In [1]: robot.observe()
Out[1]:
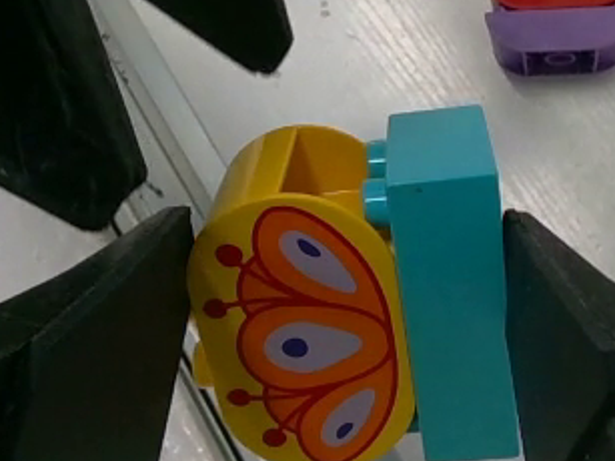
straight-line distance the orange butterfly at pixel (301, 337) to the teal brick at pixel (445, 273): 1.1 in
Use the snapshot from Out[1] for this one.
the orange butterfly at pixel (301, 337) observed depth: 5.6 in
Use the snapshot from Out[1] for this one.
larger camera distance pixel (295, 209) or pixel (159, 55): Pixel (159, 55)
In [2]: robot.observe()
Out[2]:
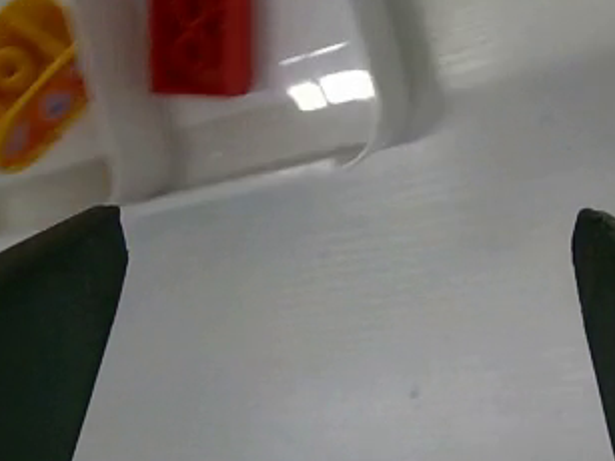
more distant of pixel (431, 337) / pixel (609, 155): Pixel (431, 337)
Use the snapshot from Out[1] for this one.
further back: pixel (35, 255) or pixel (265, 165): Pixel (35, 255)
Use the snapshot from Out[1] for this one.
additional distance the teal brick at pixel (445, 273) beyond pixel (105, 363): 1.1 in
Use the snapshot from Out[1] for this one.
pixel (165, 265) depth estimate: 5.3 in
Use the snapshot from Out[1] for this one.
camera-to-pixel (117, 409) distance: 4.4 in
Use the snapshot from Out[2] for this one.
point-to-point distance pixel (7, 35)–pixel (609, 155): 8.8 in
